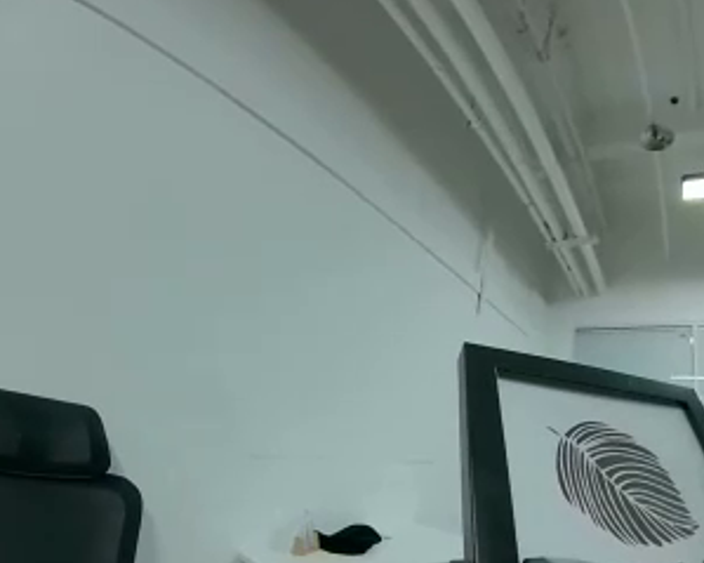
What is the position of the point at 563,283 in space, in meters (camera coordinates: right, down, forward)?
(2.073, -0.071, 3.194)

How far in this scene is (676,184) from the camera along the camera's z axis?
2274 mm

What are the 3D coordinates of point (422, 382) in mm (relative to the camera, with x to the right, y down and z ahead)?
(344, 511, 1765)

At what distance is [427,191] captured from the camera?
2.05m

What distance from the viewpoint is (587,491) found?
9.8 centimetres

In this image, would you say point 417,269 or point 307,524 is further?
point 417,269

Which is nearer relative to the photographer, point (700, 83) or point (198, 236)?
point (198, 236)

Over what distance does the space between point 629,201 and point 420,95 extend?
2290 millimetres

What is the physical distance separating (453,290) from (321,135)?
1.10 m

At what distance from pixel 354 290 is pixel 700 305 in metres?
2.96

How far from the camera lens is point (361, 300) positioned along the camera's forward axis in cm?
159.2

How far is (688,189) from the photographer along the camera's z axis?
163.0cm

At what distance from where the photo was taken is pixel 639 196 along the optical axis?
270.3cm

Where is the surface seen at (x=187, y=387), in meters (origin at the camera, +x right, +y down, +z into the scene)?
(-0.500, 0.284, 1.064)

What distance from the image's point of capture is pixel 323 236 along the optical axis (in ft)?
4.97

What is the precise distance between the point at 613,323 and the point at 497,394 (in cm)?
343.2

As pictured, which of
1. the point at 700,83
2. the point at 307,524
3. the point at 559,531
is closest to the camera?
the point at 559,531

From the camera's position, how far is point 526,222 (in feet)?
10.06

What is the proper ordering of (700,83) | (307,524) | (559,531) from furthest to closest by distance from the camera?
(700,83) → (307,524) → (559,531)

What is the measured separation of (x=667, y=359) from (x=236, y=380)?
126.03 inches

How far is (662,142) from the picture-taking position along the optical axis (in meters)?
1.47

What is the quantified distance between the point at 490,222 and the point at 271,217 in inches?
69.39

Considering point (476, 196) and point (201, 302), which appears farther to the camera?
point (476, 196)
